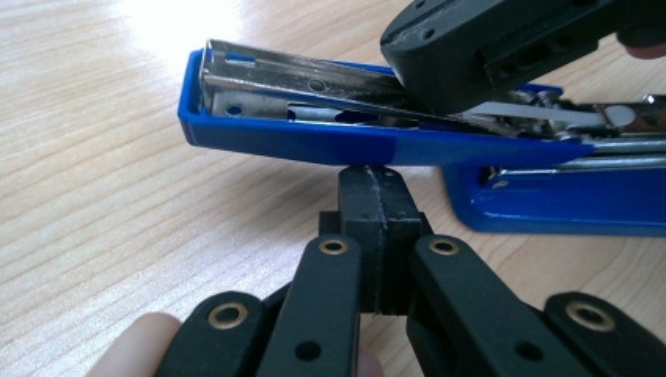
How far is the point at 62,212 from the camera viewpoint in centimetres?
10.5

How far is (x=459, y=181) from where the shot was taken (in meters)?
0.115

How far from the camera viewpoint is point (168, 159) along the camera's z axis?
0.118m

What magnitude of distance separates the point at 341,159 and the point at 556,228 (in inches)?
3.15

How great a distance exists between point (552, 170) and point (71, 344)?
14.6 cm

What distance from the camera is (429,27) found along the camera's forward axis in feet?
0.238

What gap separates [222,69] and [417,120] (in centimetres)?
4.8

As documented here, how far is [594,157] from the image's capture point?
0.104 meters

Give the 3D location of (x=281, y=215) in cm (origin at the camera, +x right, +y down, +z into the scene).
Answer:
(-1.6, 0.9, 11.1)

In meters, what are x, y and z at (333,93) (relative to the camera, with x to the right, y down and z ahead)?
(0.001, -0.023, 0.082)

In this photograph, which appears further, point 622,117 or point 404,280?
point 622,117

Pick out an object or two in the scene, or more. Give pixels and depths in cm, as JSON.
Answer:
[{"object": "blue stapler", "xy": [314, 142], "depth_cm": 7.9}]

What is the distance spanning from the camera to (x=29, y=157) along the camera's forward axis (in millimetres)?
113

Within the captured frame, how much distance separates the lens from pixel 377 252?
66 millimetres

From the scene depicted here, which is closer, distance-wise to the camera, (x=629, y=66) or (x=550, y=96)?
(x=550, y=96)

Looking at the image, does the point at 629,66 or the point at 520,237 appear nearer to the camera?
the point at 520,237

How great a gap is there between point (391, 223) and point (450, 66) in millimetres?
36

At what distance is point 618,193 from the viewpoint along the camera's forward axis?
0.379 feet
